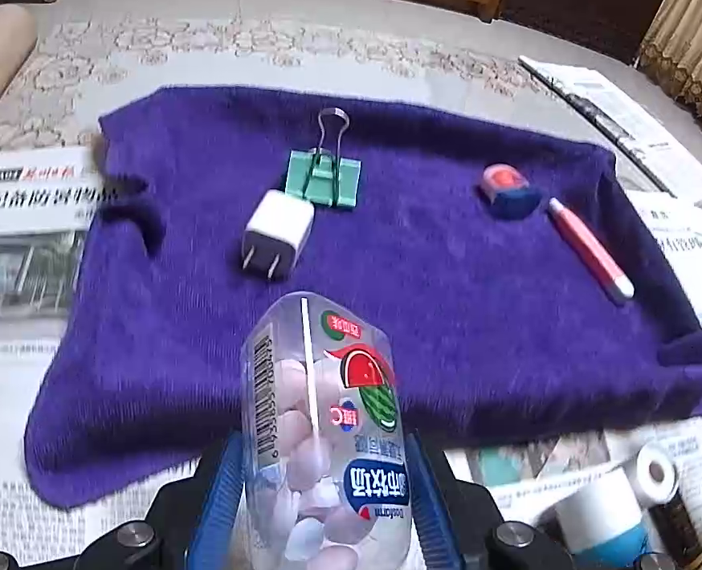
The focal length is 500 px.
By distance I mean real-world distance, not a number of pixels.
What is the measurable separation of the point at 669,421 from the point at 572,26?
2.59 metres

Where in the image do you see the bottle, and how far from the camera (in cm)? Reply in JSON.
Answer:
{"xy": [322, 471], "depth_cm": 8.9}

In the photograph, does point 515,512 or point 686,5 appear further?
point 686,5

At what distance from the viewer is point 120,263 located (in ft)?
0.61

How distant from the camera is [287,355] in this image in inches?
3.99

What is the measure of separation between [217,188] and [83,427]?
0.16 m

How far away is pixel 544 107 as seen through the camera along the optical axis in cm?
47.5

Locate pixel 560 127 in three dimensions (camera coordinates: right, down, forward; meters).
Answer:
(0.213, -0.162, 0.453)

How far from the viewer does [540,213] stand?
32.9cm

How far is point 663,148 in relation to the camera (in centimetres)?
51.7

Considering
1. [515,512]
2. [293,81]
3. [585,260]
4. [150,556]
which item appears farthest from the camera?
[293,81]

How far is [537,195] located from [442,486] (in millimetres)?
266

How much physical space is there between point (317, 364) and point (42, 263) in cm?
19.2

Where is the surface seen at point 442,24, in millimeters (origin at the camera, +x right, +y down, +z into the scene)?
(386, -1071, 1804)

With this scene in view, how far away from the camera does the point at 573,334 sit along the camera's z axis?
10.36 inches

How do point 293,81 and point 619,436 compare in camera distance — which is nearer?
point 619,436

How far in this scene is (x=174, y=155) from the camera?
25.8cm

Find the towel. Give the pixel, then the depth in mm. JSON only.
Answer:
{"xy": [411, 271], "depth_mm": 262}

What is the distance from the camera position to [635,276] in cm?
30.3
